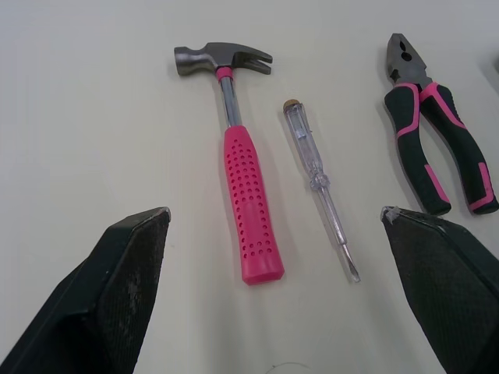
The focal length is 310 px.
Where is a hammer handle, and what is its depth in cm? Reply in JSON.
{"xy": [262, 266], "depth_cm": 17.2}
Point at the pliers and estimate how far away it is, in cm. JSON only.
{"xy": [415, 93], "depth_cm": 22.3}
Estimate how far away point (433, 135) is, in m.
0.224
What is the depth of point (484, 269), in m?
0.061
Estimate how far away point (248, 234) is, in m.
0.182
